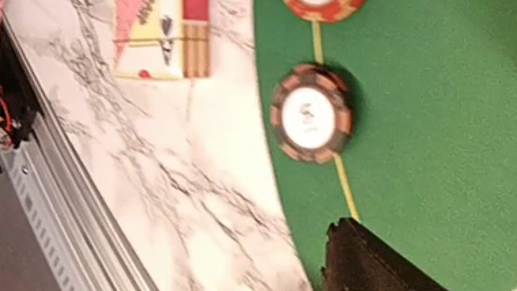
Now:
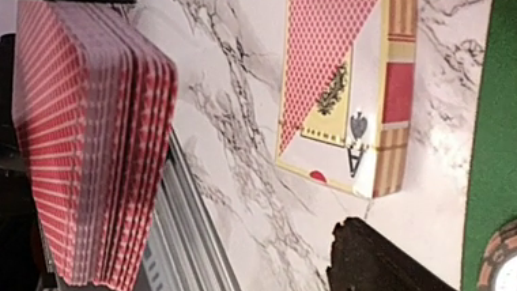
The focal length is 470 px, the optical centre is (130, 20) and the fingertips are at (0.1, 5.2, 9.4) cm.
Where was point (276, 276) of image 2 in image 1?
[132, 181]
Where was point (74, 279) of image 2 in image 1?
out of view
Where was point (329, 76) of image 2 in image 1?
out of view
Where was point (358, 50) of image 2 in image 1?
out of view
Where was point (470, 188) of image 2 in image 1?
[256, 59]
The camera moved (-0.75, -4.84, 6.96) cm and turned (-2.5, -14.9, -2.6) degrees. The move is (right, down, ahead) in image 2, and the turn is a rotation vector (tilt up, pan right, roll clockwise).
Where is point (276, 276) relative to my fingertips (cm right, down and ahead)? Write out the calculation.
Same point in image 1: (132, 181)
Lens distortion: too large to triangulate
Depth by eye ≈ 23.2 cm
Right of the camera ≈ 8.4 cm
Down from the camera ≈ 14.7 cm
From the fingertips = (right, down, depth) - fingertips = (8.4, 14.7, 23.2) - (0.1, 5.2, 9.4) = (8.3, 9.5, 13.8) cm
Would the fingertips close on that exact spot? no
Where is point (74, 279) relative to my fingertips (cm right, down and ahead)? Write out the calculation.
Same point in image 1: out of view, so can't triangulate
Depth by eye ≈ 10.1 cm
Right of the camera ≈ -1.4 cm
Down from the camera ≈ 6.3 cm
From the fingertips = (right, down, depth) - fingertips = (-1.4, 6.3, 10.1) - (0.1, 5.2, 9.4) = (-1.5, 1.1, 0.7) cm
Would the fingertips close on that exact spot? maybe
